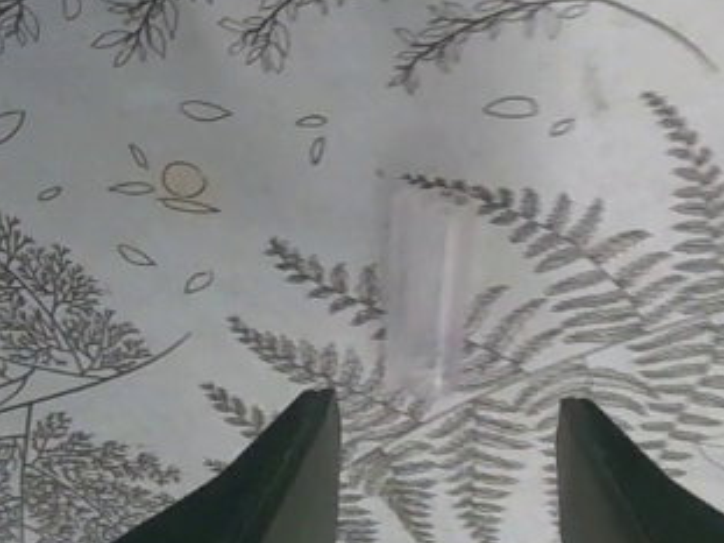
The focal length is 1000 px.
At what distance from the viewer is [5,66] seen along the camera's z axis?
0.564 feet

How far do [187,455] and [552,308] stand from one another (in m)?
0.085

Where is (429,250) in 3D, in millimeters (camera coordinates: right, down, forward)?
(13, -4, 183)

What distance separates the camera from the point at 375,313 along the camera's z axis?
0.192 metres

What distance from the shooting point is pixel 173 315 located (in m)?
0.197

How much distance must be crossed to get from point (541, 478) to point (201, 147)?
0.327 feet

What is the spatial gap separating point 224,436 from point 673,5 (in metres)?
0.123

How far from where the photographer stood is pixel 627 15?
0.512 feet

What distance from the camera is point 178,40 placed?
0.546 feet

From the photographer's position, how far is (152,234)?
0.614ft

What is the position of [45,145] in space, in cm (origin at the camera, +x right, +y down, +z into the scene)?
(-5.4, -2.2, 17.9)

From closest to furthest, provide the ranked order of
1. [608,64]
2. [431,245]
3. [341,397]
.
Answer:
[608,64], [431,245], [341,397]

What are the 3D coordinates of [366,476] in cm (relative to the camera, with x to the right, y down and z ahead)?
(0.1, 4.4, 21.5)

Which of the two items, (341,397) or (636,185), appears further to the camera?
(341,397)

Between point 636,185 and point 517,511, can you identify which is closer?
point 636,185

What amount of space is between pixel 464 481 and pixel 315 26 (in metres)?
0.103

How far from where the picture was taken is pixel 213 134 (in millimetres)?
175

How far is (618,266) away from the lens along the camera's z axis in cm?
18.1

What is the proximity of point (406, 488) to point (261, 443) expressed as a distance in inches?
4.08

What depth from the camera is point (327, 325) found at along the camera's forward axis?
195 mm

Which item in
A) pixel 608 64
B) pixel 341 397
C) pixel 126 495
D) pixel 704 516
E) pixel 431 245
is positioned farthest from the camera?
pixel 126 495

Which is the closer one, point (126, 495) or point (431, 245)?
point (431, 245)

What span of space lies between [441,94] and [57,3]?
0.206 ft
